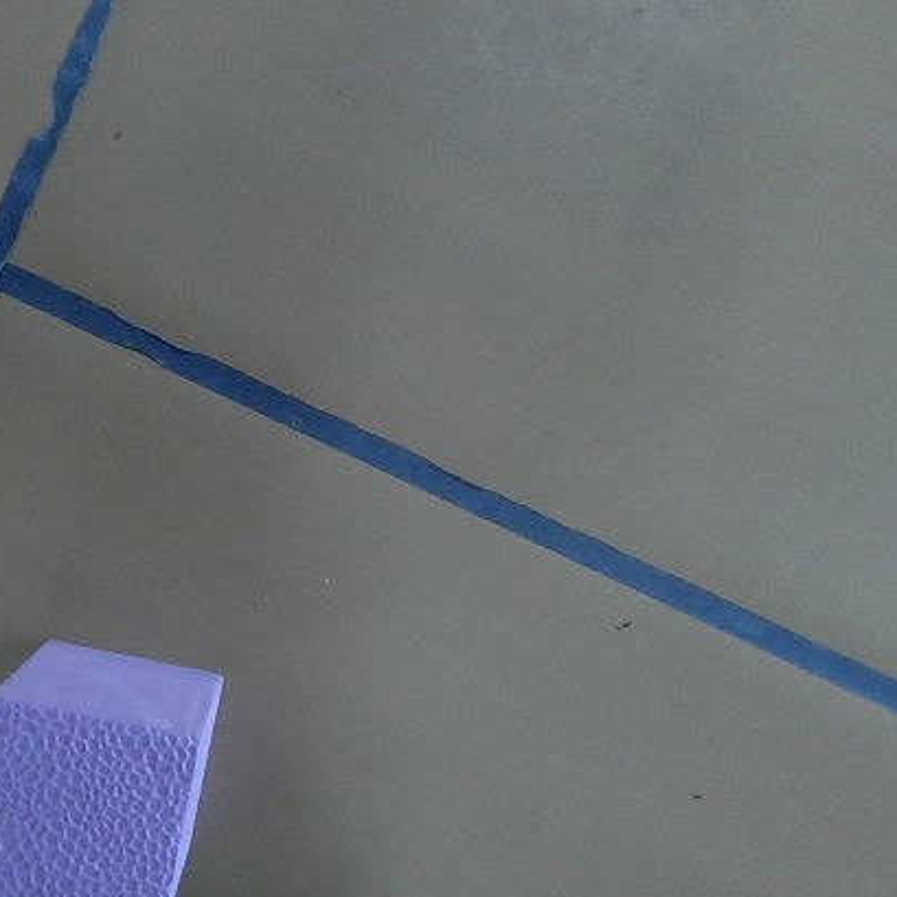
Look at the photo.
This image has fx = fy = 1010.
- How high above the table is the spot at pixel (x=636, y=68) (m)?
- approx. 0.000 m
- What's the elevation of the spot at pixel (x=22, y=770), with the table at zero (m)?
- approx. 0.061 m
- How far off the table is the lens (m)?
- approx. 0.337 m
